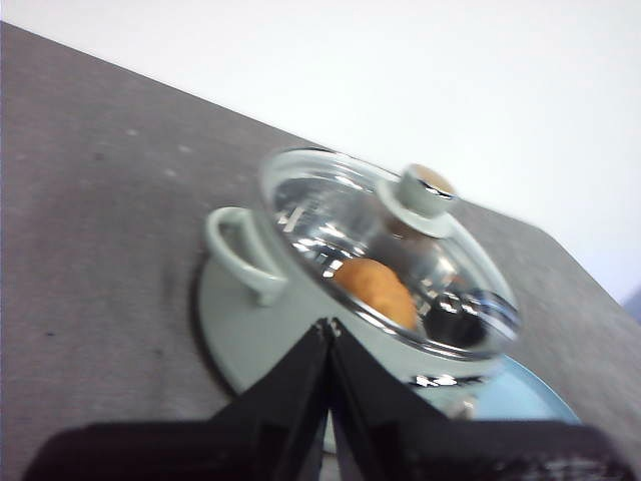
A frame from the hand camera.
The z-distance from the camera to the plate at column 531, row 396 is 524 mm.
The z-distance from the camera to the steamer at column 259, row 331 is 296 mm.
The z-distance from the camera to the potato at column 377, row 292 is 352 mm.
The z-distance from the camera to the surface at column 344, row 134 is 877 mm.
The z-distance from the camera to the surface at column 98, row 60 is 682 mm.
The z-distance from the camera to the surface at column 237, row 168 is 627 mm.
